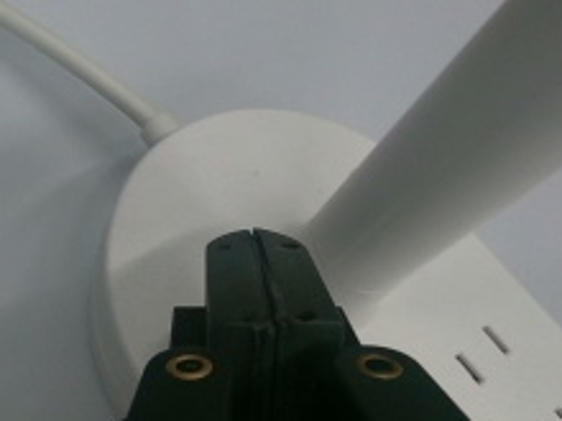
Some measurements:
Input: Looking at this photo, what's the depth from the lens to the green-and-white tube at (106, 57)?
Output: I don't see the green-and-white tube anywhere in the frame.
